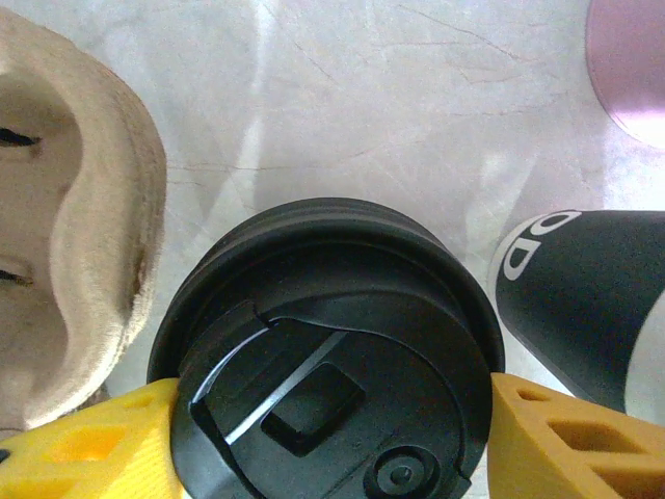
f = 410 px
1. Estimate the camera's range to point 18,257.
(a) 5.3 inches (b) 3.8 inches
a
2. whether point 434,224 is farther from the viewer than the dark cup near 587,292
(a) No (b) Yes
b
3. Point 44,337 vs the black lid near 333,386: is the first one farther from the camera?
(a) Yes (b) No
a
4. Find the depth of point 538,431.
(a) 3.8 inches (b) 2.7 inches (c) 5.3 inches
b
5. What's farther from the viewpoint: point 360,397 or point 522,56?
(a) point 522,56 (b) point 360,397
a
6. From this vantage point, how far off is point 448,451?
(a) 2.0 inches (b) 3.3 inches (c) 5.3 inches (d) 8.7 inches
b
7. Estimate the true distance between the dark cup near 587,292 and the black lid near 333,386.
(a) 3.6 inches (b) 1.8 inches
a
